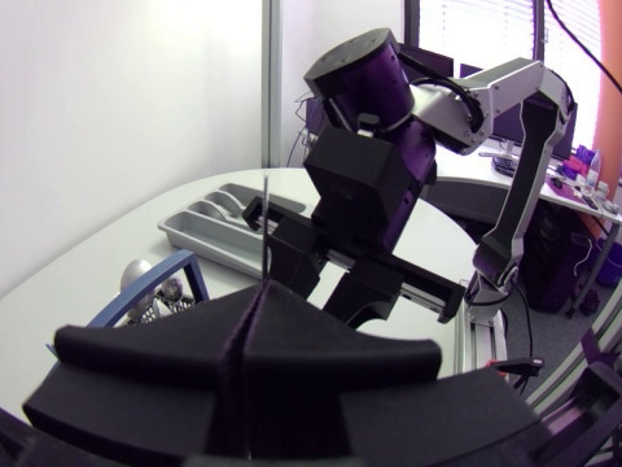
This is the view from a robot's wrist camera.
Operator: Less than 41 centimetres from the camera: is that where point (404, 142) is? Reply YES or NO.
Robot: YES
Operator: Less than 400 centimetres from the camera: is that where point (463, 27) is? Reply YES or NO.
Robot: YES
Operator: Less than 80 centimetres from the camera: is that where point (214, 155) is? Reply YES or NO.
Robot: NO
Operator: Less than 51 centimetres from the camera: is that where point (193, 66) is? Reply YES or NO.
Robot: NO
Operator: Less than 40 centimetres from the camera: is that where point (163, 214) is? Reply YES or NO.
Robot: NO
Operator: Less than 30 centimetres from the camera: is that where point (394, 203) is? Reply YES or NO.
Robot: YES
